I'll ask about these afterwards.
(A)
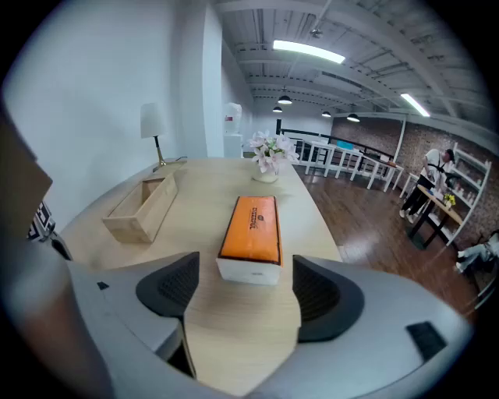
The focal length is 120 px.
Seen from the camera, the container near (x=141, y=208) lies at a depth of 19 centimeters.
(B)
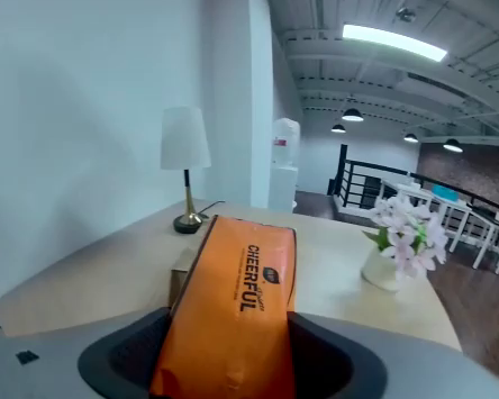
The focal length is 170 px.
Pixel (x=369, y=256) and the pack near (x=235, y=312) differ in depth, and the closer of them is the pack near (x=235, y=312).
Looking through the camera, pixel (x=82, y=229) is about 39 centimeters away.
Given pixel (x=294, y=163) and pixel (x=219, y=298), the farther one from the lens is pixel (x=294, y=163).
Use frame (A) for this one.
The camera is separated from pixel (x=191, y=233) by 25 centimeters.
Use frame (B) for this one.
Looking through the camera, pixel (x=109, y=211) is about 49 centimeters away.
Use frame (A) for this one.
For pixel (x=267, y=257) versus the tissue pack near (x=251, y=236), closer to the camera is pixel (x=267, y=257).
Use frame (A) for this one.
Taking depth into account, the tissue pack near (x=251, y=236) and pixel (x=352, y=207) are 214 centimeters apart.
